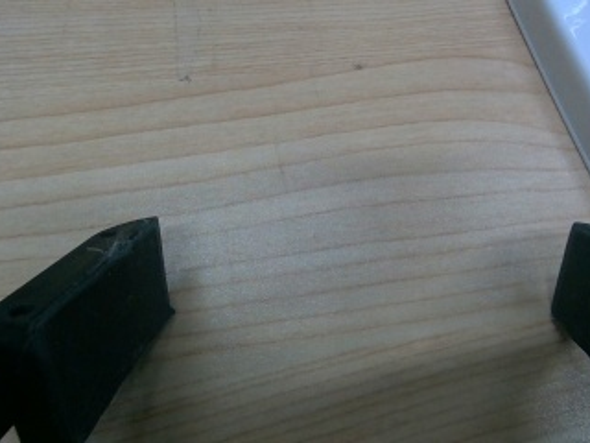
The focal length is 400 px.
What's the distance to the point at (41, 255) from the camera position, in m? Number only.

0.106

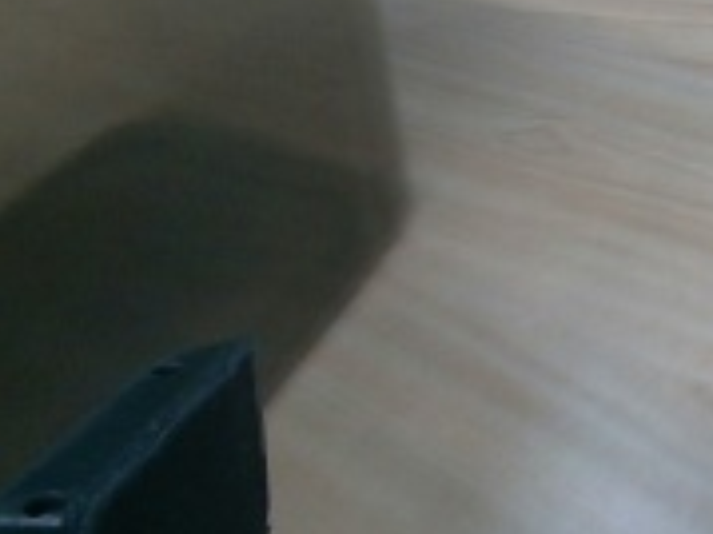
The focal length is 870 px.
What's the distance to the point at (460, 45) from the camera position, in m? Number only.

0.291

